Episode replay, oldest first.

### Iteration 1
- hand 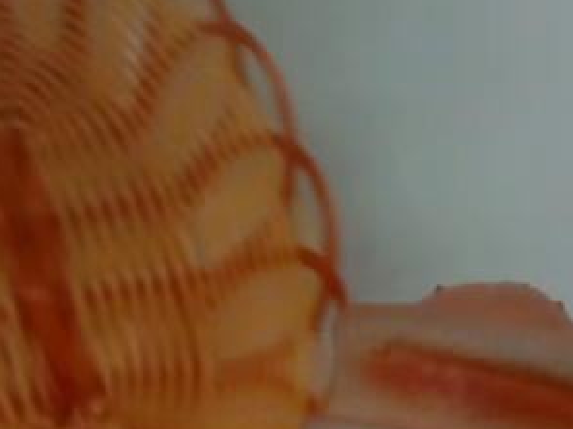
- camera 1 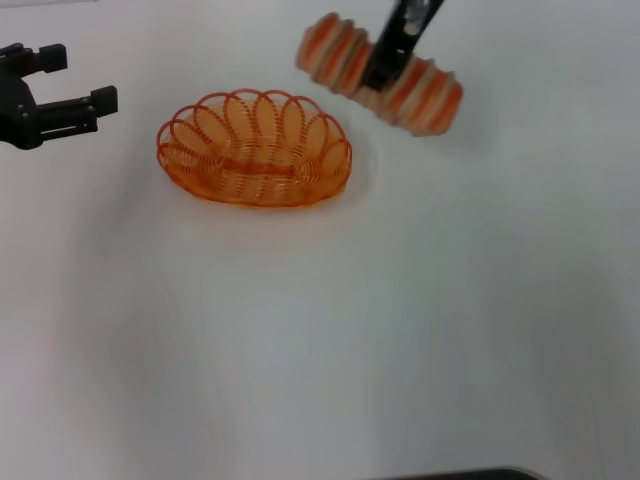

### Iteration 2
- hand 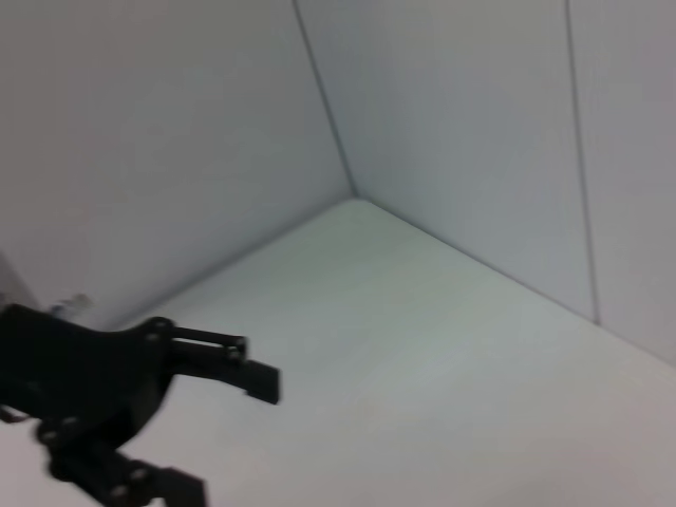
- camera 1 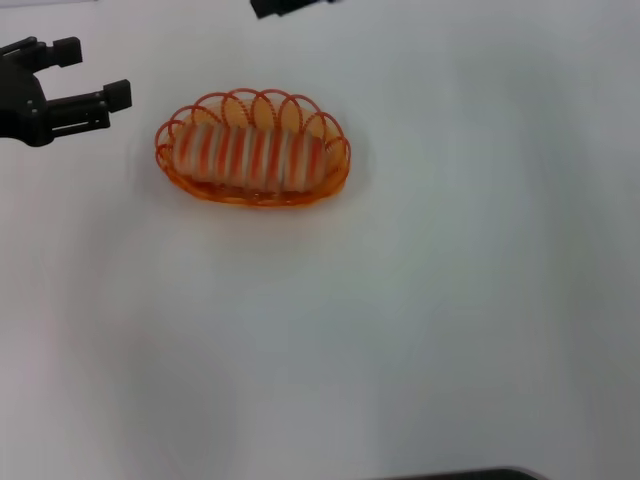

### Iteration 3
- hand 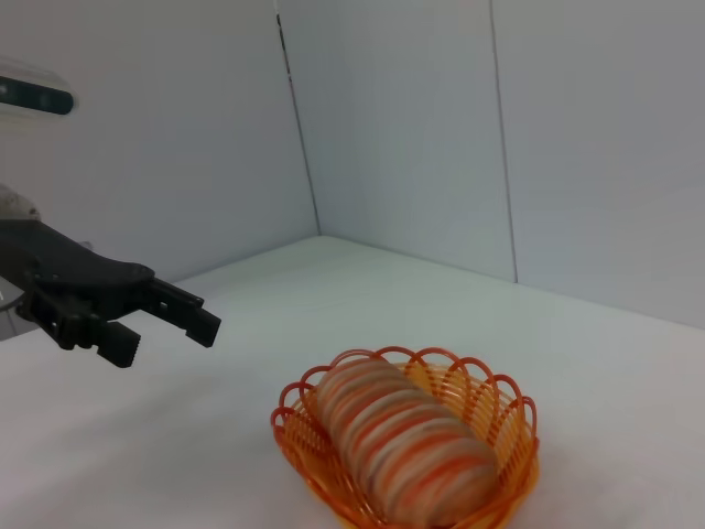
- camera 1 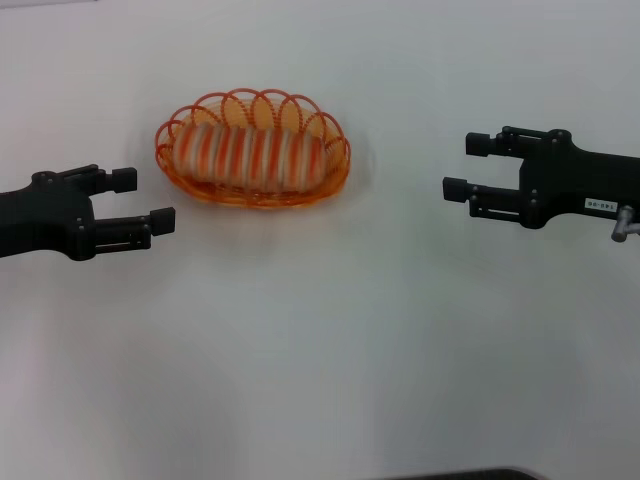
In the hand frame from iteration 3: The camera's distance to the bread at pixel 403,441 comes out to 317 millimetres.
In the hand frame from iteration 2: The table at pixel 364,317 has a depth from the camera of 602 millimetres.
